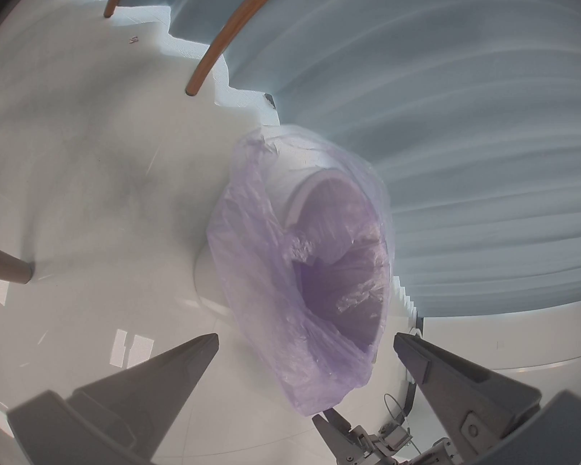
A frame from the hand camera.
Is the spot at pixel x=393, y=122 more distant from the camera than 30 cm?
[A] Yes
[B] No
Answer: A
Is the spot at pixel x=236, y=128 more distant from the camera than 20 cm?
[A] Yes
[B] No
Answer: A
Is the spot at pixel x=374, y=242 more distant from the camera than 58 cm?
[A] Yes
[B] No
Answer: B
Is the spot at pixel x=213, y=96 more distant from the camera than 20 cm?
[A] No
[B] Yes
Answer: B
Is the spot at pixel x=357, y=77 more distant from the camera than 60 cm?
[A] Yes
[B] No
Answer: B
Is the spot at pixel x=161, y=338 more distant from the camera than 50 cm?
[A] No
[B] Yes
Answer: A
